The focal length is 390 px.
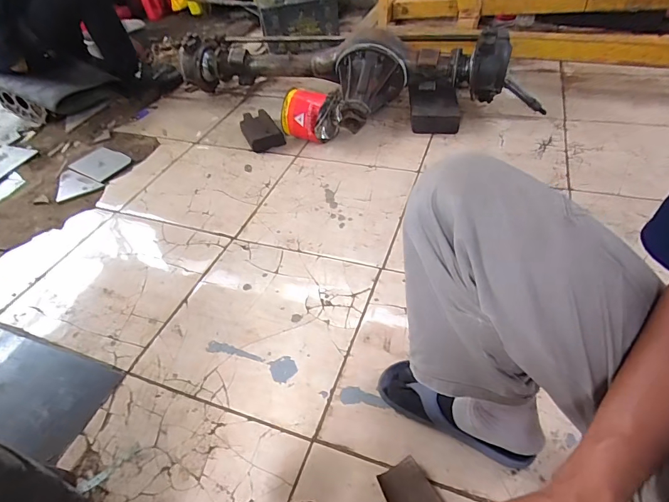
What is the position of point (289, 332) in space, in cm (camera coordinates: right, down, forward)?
(-9.3, 17.0, 81.8)

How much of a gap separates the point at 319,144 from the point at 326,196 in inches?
11.44

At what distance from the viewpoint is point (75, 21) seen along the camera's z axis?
1450 mm

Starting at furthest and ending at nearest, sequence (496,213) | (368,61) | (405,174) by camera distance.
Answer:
(368,61), (405,174), (496,213)

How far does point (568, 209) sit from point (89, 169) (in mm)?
1441

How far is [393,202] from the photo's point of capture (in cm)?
109.5

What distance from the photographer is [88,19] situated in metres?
1.45

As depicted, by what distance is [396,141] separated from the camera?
1331mm

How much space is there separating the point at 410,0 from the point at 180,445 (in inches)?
79.72

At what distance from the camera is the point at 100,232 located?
1090 mm

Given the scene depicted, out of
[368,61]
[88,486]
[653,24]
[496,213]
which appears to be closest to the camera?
[496,213]

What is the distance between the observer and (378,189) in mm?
1141

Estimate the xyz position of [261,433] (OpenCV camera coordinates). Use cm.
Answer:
(-12.6, 31.5, 67.4)

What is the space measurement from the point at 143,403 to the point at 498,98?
1.41m

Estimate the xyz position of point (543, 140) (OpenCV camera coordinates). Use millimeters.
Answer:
(663, -348, 1232)

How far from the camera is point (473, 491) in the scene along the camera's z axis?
0.58 metres

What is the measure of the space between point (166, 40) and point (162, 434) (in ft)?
6.50

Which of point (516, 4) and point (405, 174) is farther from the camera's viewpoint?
point (516, 4)

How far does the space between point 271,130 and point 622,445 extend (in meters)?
1.26

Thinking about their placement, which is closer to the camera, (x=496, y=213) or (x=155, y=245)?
(x=496, y=213)

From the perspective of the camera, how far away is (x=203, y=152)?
137.9 centimetres

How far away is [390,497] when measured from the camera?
0.58 m

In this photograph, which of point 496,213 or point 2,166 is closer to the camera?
point 496,213
